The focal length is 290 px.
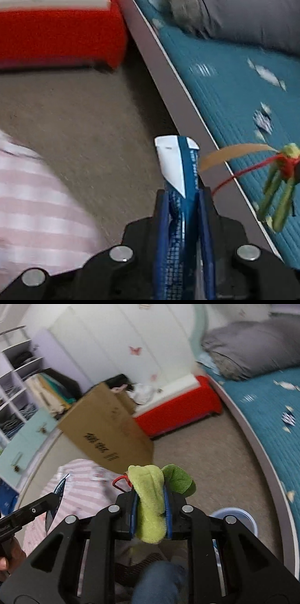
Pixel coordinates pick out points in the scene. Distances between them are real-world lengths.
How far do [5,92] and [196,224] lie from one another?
50.36 inches

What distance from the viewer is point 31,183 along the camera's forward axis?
203mm

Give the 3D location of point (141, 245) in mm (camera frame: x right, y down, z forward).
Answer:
(-3, 31, 88)

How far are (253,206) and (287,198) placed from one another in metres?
0.441

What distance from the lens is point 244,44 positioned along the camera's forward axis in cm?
108.3

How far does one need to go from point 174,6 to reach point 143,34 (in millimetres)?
198

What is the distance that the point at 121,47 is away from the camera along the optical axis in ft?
4.256

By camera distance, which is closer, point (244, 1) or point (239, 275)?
point (239, 275)

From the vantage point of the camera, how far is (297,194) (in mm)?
628

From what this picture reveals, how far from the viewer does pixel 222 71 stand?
2.952ft

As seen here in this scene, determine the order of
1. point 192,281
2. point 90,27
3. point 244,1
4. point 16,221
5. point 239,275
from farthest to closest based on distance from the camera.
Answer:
point 90,27
point 244,1
point 16,221
point 192,281
point 239,275

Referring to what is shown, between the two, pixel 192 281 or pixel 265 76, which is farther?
pixel 265 76

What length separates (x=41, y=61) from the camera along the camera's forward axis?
3.948 ft

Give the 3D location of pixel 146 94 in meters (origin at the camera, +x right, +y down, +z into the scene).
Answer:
(-0.016, -0.270, 1.382)

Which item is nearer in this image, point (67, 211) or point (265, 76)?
point (67, 211)

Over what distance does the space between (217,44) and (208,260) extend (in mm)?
1055

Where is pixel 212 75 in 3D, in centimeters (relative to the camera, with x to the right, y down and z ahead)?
(19.5, -23.3, 86.3)

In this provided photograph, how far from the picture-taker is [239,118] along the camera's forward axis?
0.764 meters

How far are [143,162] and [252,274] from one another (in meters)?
1.059

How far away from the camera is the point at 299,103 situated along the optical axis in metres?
0.908

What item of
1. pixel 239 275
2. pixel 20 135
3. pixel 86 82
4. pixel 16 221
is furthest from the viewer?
pixel 86 82

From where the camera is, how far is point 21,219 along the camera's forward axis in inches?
7.23

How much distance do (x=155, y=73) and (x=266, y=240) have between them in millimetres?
696
